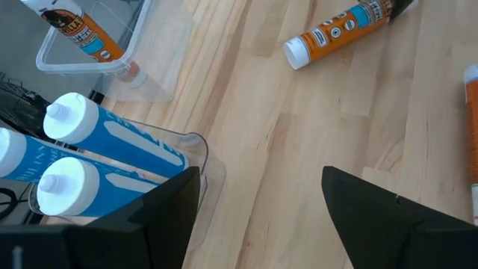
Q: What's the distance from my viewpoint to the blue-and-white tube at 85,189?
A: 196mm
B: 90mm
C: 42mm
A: A: 196mm
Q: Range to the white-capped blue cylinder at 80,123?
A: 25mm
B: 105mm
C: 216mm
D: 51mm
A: C: 216mm
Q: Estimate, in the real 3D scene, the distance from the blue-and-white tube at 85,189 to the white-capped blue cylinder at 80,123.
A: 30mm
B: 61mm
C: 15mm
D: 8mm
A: B: 61mm
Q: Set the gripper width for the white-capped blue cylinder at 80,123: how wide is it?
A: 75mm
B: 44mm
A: B: 44mm
